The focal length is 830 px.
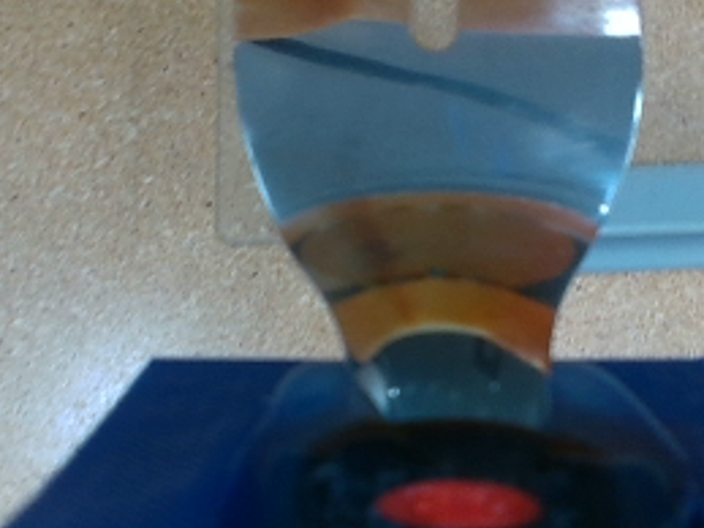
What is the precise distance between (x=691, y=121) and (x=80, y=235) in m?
0.249

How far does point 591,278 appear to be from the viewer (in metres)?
0.325

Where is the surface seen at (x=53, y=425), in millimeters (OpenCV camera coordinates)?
(-114, 61, 318)

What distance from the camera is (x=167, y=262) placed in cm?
33.0

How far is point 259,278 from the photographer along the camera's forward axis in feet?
1.074

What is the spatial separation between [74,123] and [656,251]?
0.234m

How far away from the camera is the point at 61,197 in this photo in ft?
1.107

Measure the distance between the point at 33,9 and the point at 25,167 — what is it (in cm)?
7.0

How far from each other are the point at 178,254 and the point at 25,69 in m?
0.103

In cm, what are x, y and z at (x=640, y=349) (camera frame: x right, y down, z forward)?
(11.0, 3.3, 31.8)

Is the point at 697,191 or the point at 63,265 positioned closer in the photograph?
the point at 697,191

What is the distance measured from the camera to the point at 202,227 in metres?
0.333

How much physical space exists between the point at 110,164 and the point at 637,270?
0.214 metres

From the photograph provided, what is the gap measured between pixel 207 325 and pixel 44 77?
0.412ft

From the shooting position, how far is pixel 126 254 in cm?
33.1

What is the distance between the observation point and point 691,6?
347 mm

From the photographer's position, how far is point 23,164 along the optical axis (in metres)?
0.341

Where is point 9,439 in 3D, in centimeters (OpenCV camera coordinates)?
(-13.0, 6.6, 31.7)

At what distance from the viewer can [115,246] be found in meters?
0.332

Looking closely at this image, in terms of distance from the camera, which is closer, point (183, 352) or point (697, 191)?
point (697, 191)

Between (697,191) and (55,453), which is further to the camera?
(55,453)
